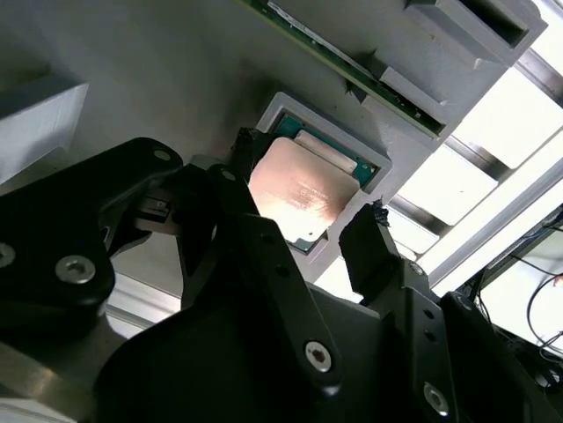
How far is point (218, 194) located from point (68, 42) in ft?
0.310

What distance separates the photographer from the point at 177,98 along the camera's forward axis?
145 millimetres

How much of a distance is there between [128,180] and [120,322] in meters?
0.176

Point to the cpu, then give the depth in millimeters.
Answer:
(303, 189), 150 millimeters

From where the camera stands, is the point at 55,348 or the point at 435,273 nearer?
the point at 55,348

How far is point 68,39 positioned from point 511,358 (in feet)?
0.599

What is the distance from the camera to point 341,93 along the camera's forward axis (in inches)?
5.61

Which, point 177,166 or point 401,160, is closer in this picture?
point 177,166

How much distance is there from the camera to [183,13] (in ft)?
0.421

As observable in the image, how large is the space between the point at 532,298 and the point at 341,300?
1448mm

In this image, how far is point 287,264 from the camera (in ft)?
0.268

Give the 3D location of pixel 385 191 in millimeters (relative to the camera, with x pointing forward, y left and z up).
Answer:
(166, -50, 9)

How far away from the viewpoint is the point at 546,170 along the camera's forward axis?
168 mm

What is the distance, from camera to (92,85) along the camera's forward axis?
0.469ft

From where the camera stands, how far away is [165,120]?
15.0cm

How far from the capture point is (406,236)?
0.190 meters

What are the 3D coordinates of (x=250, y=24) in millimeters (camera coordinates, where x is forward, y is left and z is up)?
(130, 11, 69)

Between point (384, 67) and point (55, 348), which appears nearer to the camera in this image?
point (55, 348)
